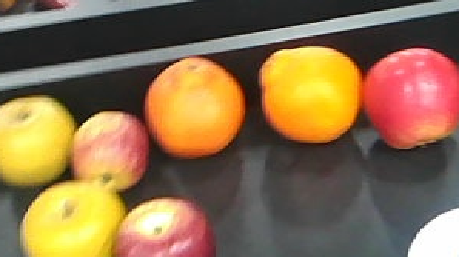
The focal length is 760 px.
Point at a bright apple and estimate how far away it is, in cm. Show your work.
Location: (415, 85)
Opposite edges: (400, 50), (430, 142)
Size in the image = sqrt((430 - 400)**2 + (142 - 50)**2) = 97 px
Real size ~ 8.7 cm
Distance from the camera = focal length * real size / size in the image = 760 * 8.7 / 97 = 68.2 cm
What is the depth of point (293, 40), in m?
0.741
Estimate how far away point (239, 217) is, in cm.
66.8
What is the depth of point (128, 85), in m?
0.741
